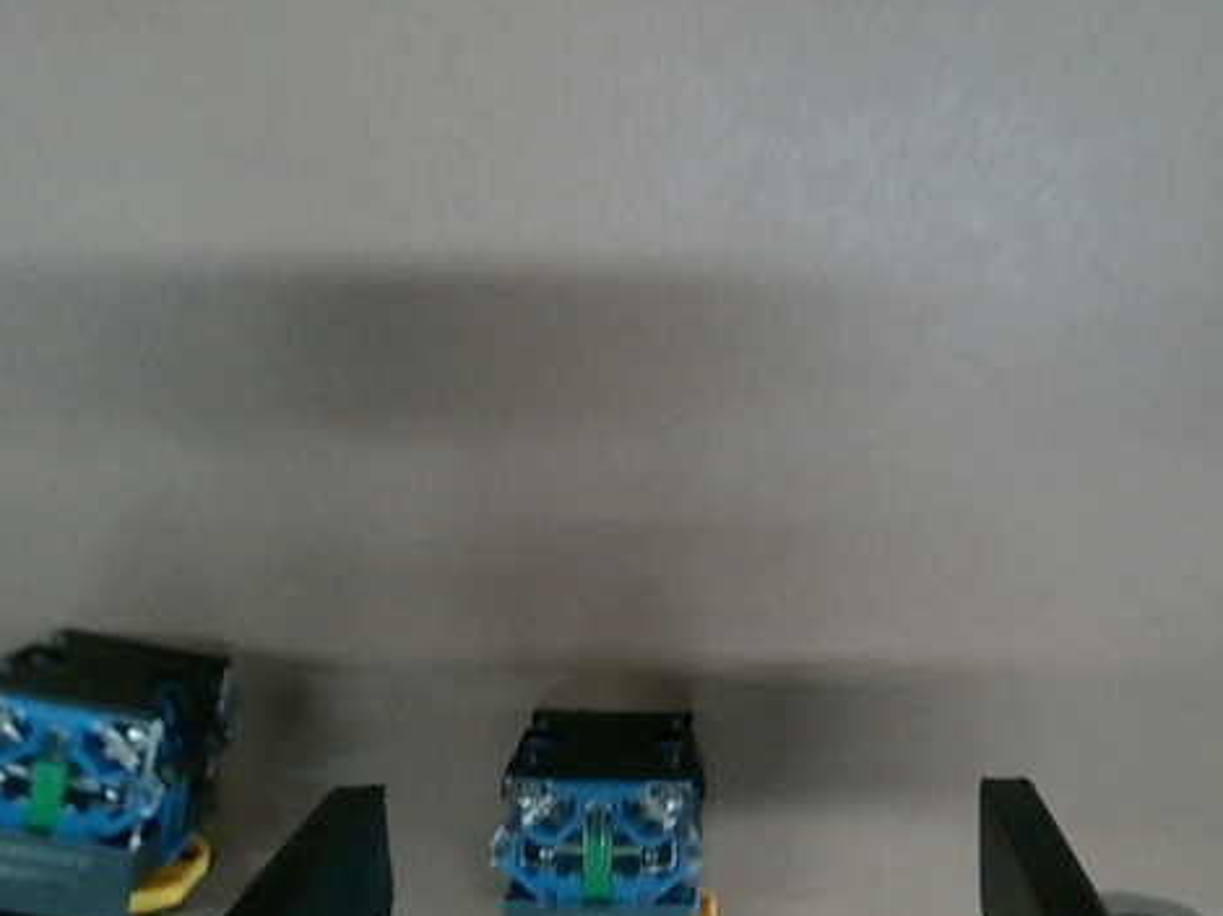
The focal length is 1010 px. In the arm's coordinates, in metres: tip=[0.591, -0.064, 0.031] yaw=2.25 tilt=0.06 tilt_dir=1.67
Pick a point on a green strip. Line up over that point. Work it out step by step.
Green strip: pixel (48, 794)
Where the gripper would land: (685, 720)
Gap right in the picture ≈ -0.109 m
Gap up in the picture ≈ -0.002 m
Picture right, in the arm's axes = (cos(yaw), sin(yaw)) = (cos(2.25), sin(2.25)) = (-0.628, 0.778)
Picture up, in the arm's axes = (-sin(yaw), cos(yaw)) = (-0.778, -0.628)
Move = gap right * picture right + gap up * picture up = -0.109 * (-0.628, 0.778) + (-0.002) * (-0.778, -0.628) = (0.070, -0.084) m
Target = tip + move = (0.591, -0.064) + (0.070, -0.084) = (0.661, -0.148) m
Distance to move = sqrt(0.070^2 + (-0.084)^2) = 0.109 m
Lined up to begin with (within 0.02 m)? 0.109 >= 0.02, so no
